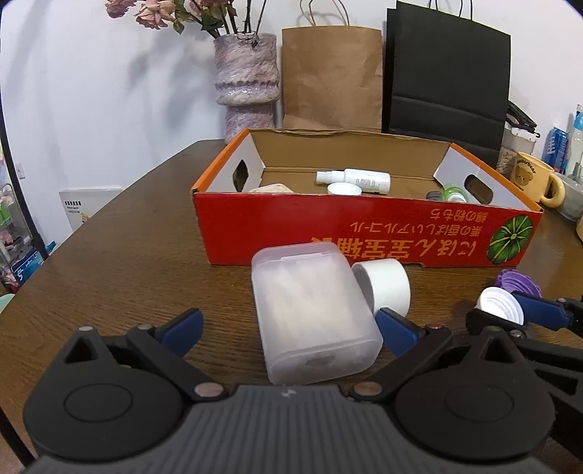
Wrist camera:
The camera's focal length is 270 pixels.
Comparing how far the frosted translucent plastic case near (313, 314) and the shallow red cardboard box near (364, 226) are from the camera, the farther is the shallow red cardboard box.
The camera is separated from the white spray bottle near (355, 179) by 33.8 cm.
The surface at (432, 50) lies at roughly 35.6 cm from the camera.
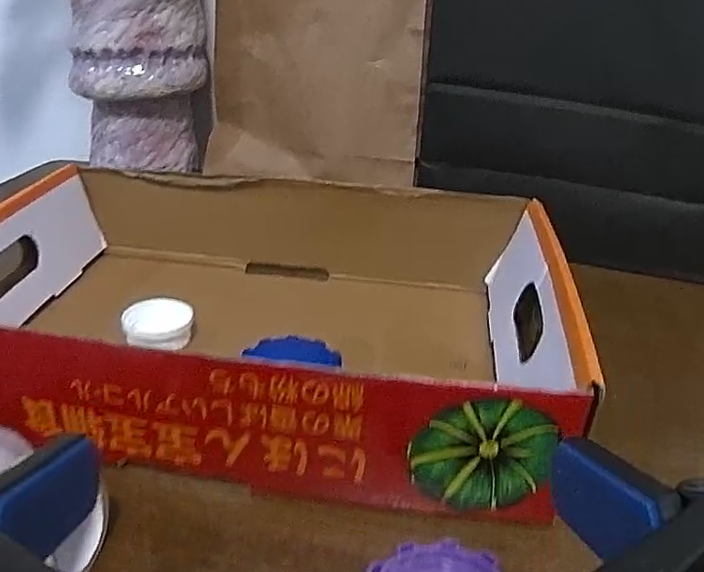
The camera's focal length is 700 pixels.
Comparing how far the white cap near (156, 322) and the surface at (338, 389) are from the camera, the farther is the white cap near (156, 322).
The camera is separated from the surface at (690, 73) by 46.5 cm.
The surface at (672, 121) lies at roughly 48.3 cm from the camera.
